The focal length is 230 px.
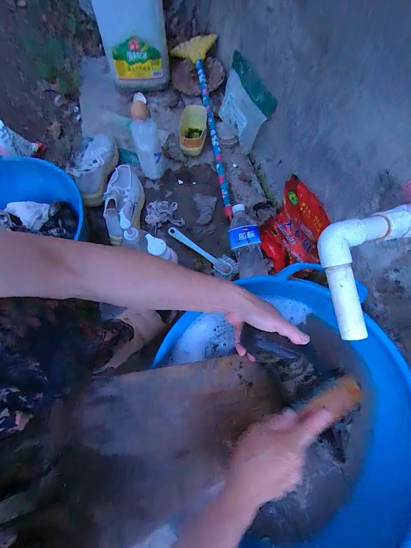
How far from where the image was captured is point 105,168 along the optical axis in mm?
617

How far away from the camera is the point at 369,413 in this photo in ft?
1.268

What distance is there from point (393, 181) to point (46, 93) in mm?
1139

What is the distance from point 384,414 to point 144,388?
0.390m

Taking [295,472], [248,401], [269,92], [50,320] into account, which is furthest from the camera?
[269,92]

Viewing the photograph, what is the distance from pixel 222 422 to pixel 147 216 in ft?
1.640

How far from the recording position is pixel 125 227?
0.434 meters

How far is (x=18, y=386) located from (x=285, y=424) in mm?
291

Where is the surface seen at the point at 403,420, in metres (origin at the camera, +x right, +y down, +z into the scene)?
(0.307, 0.226, 0.349)

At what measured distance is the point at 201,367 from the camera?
0.343 metres

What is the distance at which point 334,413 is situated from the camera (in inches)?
12.20

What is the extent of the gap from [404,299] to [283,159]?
1.456 feet

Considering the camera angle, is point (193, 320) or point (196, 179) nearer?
point (193, 320)

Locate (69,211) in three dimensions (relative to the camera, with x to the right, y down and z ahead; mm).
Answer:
(-375, -173, 623)

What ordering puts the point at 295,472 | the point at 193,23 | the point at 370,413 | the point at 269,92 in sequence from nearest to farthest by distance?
the point at 295,472 → the point at 370,413 → the point at 269,92 → the point at 193,23

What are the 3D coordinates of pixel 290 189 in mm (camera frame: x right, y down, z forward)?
(212, -213, 566)

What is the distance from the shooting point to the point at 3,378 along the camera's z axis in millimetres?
155

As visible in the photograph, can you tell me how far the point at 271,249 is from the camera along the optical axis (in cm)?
57.2

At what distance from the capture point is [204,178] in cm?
67.4

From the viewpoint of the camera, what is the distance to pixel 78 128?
0.728m

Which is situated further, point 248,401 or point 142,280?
point 248,401

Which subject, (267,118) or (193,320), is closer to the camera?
(193,320)

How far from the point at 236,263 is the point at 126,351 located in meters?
0.318
